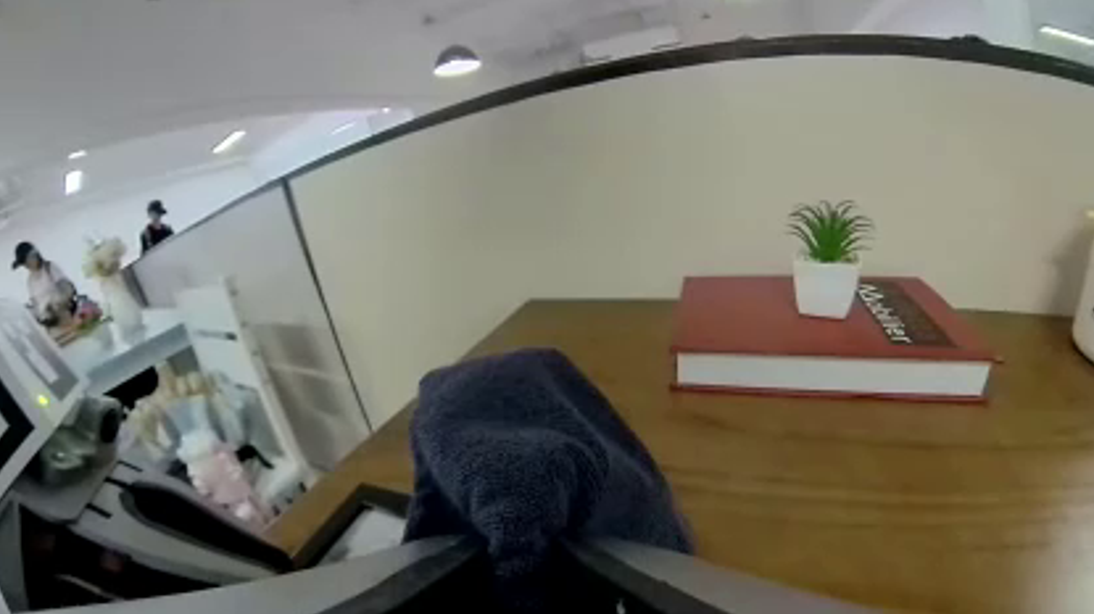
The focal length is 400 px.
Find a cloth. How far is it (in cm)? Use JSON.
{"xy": [518, 449], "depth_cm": 10.6}
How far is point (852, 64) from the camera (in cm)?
26.2
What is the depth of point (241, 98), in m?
3.166
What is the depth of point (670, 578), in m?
0.077
